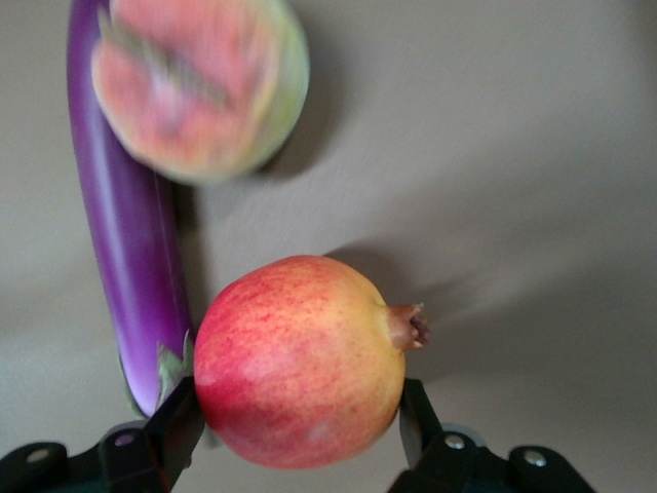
Am I right that the fruit seen at column 300, row 365 is wider than 5.6 centimetres?
Yes.
In this picture, how far from the camera is the fruit seen at column 300, row 365 (centimeters)? Tell me briefly.
About 12.2 centimetres.
